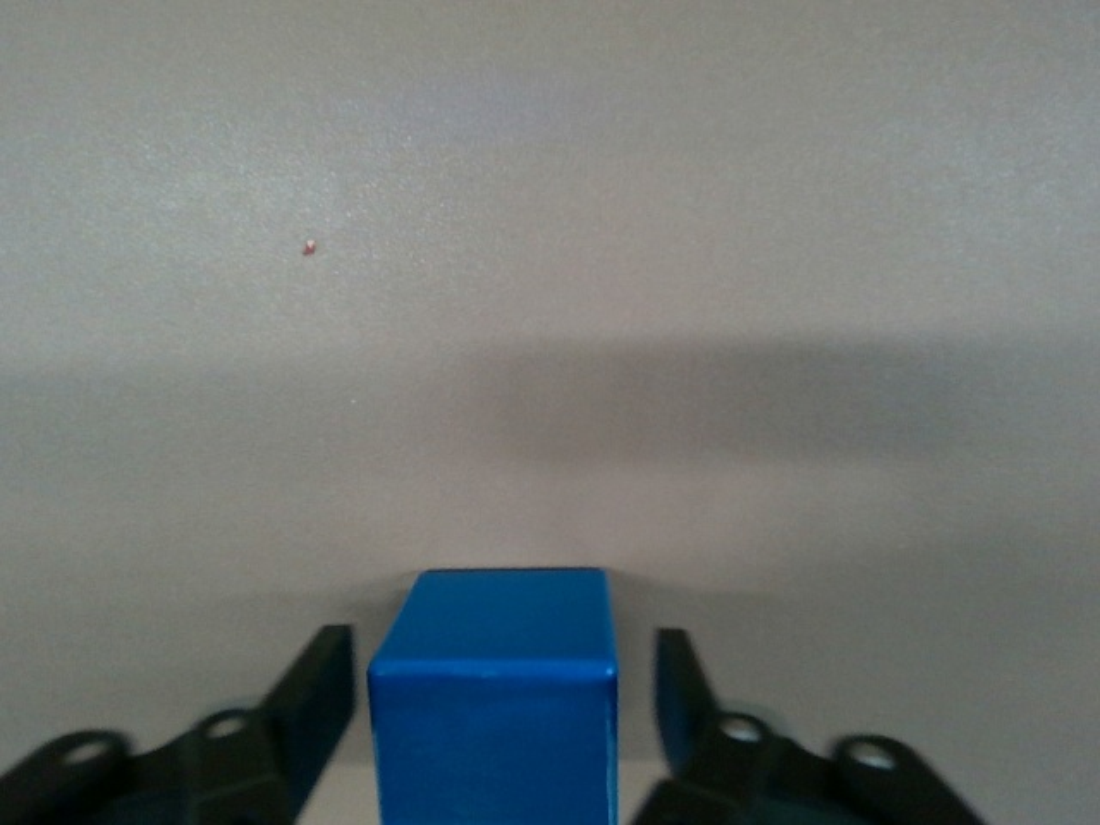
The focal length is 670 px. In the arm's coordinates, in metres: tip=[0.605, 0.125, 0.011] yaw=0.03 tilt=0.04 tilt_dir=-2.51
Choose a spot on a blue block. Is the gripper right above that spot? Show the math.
Blue block: pixel (495, 695)
Going straight down, the gripper lands at: (510, 657)
Error right in the picture ≈ -0.001 m
Error up in the picture ≈ 0.008 m (as if seen from straight overhead; perspective puts the point's pixel below the landing spot)
Picture right, in the arm's axes = (cos(yaw), sin(yaw)) = (cos(0.03), sin(0.03)) = (1.000, 0.030)
Picture up, in the arm's axes = (-sin(yaw), cos(yaw)) = (-0.030, 1.000)
Move = error right · picture right + error up · picture up = -0.001 · (1.000, 0.030) + 0.008 · (-0.030, 1.000) = (-0.001, 0.008) m
Target = tip + move = (0.605, 0.125) + (-0.001, 0.008) = (0.604, 0.133) m
Distance to move = √((-0.001)² + 0.008²) = 0.008 m
Lined up (within 0.02 m)? 0.008 < 0.02, so yes
